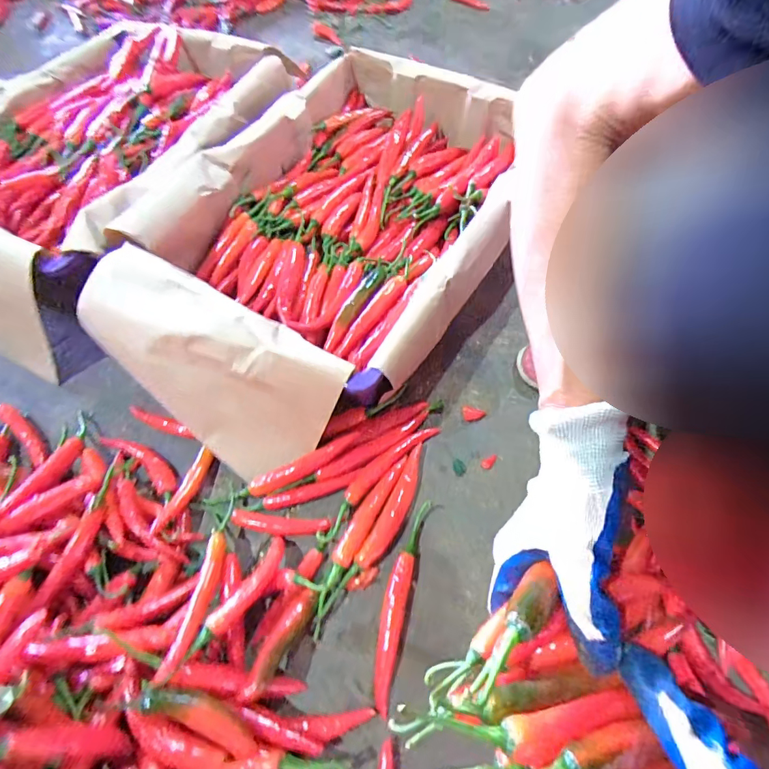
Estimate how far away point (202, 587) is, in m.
0.399
